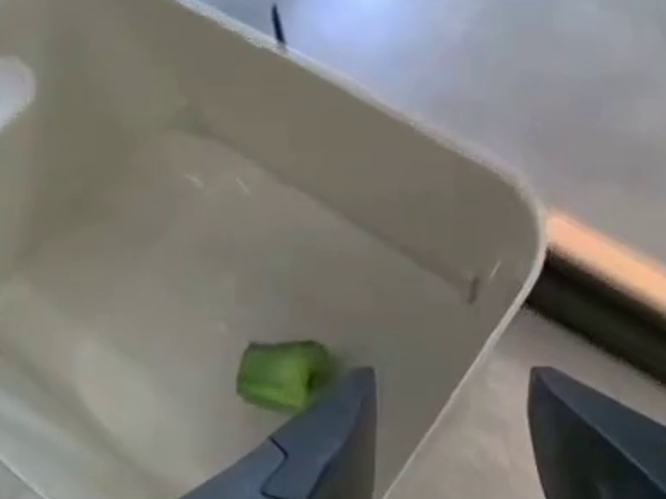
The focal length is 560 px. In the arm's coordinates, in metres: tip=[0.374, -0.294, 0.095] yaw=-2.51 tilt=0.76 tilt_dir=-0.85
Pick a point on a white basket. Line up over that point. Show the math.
White basket: at (141, 202)
Where the gripper would land: (464, 452)
Offset right in the picture ≈ -0.133 m
Offset up in the picture ≈ 0.103 m
Picture right, in the arm's axes = (cos(yaw), sin(yaw)) = (cos(-2.51), sin(-2.51)) = (-0.807, -0.590)
Picture up, in the arm's axes = (-sin(yaw), cos(yaw)) = (0.590, -0.807)
Move = offset right · picture right + offset up · picture up = -0.133 · (-0.807, -0.590) + 0.103 · (0.590, -0.807) = (0.168, -0.005) m
Goal = tip + move = (0.374, -0.294) + (0.168, -0.005) = (0.542, -0.299) m
Length of the move = √(0.168² + (-0.005)²) = 0.168 m
Lined up before moving (within 0.02 m)? 0.168 ≥ 0.02, so no
